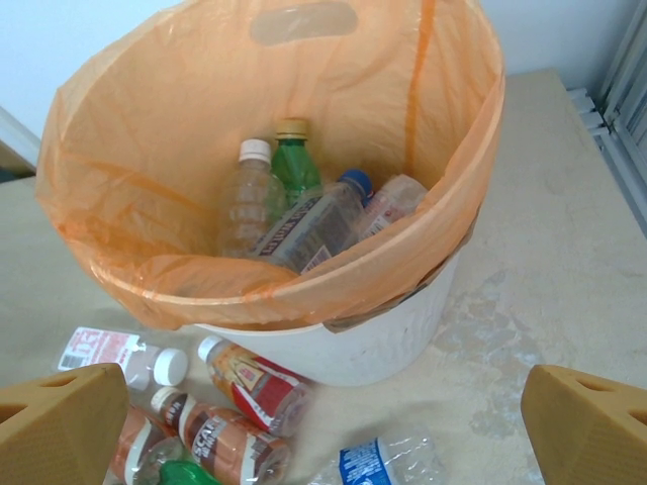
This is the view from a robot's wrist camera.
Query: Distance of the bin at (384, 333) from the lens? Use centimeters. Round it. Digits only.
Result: 27
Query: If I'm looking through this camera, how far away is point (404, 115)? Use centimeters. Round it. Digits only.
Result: 34
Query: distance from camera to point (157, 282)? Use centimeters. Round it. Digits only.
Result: 17
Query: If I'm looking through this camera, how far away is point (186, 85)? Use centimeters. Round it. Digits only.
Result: 33
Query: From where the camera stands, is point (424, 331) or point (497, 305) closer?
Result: point (424, 331)
